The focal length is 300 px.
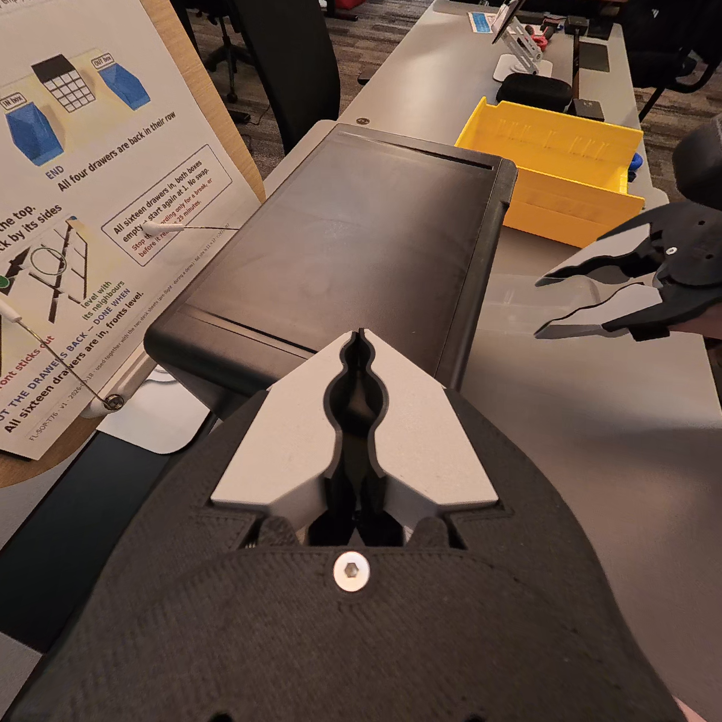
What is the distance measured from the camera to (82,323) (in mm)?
204

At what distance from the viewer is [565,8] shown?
1247 millimetres

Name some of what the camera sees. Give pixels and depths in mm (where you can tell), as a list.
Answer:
- yellow bin (547, 168)
- wooden board (214, 113): 274 mm

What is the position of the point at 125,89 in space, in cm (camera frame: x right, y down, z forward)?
(-16.4, -18.9, 21.1)

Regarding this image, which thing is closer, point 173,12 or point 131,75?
point 131,75

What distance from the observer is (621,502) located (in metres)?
0.32

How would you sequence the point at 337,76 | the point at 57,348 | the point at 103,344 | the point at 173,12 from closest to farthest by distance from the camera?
the point at 57,348
the point at 103,344
the point at 173,12
the point at 337,76

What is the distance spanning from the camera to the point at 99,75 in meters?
0.20

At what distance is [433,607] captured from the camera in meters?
0.05

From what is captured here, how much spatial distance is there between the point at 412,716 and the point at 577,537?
0.04 metres

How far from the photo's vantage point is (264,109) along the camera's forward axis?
2.18 m

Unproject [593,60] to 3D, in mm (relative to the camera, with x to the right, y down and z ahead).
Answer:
(789, -1019, 1026)

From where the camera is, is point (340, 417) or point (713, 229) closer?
point (340, 417)

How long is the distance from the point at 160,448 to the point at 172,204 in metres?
0.25

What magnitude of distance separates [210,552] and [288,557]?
0.054 ft

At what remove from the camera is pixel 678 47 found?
138.7 cm

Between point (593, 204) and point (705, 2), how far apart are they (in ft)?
6.13

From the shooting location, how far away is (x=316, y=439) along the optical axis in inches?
3.12
